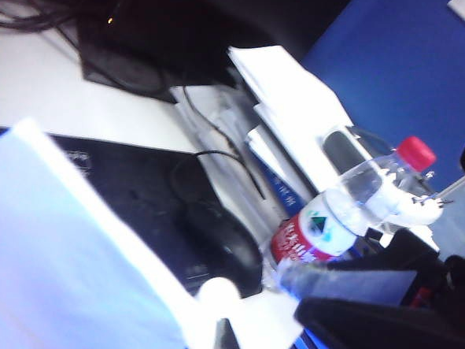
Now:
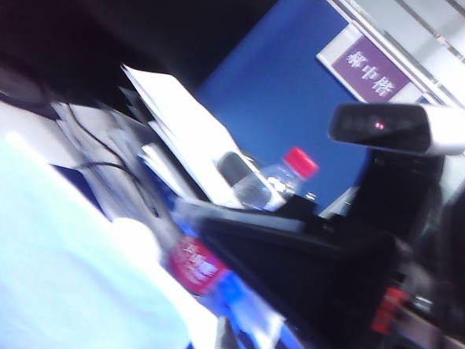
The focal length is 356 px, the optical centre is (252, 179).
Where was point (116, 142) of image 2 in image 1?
[226, 123]
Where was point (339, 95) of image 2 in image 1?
out of view
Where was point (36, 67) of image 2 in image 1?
[155, 55]
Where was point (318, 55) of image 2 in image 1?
[450, 3]
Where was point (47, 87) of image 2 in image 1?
[166, 73]
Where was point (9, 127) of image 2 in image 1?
[135, 118]
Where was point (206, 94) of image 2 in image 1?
[316, 58]
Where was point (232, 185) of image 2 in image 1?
[338, 169]
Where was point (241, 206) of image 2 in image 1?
[345, 199]
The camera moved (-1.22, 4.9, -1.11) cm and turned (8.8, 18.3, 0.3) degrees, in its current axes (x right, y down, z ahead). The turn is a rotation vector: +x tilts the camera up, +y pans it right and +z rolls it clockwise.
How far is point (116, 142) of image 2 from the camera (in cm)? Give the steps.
Match in image 1: (226, 123)
Lens distortion: small
Without the rotation = (226, 123) rotated by (-8.8, -18.3, -0.3) degrees = (105, 177)
Disparity in y = 177 - 142 = 35 px
Pixels from centre = 177 - 179 = -2 px
Depth = (focal length * move down - pixels from centre * move ahead) / disparity = (356 * 4.9 - (-2) * (-1.11)) / 35 = (1744.4 - 2.22) / 35 = 1742.18 / 35 = 49.8 cm
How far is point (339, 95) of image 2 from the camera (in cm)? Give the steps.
Match in image 1: out of view, so can't triangulate
Depth ≈ 64.5 cm
